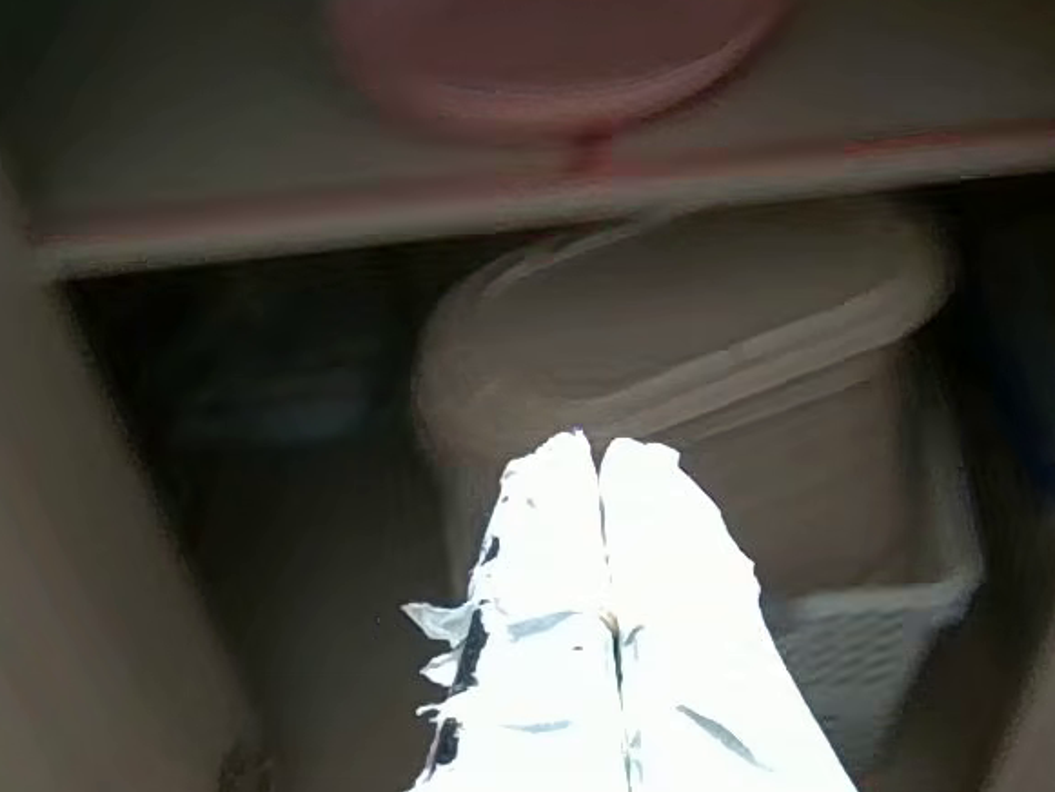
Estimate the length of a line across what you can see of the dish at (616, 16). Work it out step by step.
Actual size: about 19.9 cm
Edges: (327, 16), (783, 16)
Size in the image = 783 - 327 = 456 px
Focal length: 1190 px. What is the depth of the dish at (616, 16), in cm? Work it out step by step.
Depth = focal length * actual size / size in the image = 1190 * 19.9 / 456 = 51.9 cm
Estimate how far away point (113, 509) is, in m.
0.509
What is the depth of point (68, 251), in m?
0.466
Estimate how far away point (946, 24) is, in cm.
49.7
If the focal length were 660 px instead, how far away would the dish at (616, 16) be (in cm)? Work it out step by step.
Depth = focal length * actual size / size in the image = 660 * 19.9 / 456 = 28.8 cm
